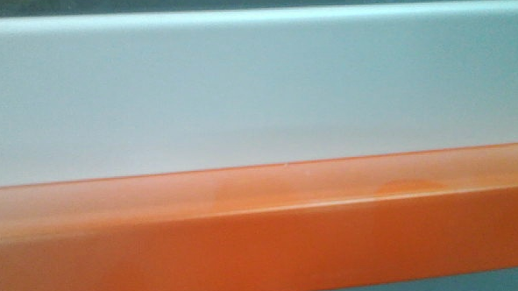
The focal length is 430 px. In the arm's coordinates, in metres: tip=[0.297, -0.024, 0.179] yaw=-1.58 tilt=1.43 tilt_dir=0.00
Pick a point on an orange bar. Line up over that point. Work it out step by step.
Orange bar: at (95, 249)
Where the gripper would land: (254, 290)
Offset right in the picture: about -0.032 m
Offset up in the picture: about -0.022 m (measured parallel to the ground, though from here the point appears above the landing spot)
Picture right, in the arm's axes = (cos(yaw), sin(yaw)) = (cos(-1.58), sin(-1.58)) = (-0.009, -1.000)
Picture up, in the arm's axes = (-sin(yaw), cos(yaw)) = (1.000, -0.009)
Move = offset right * picture right + offset up * picture up = -0.032 * (-0.009, -1.000) + (-0.022) * (1.000, -0.009) = (-0.022, 0.032) m
Goal = tip + move = (0.297, -0.024) + (-0.022, 0.032) = (0.275, 0.008) m
Distance to move = sqrt((-0.022)^2 + 0.032^2) = 0.039 m
Lined up before the move (within 0.02 m)? 0.039 >= 0.02, so no
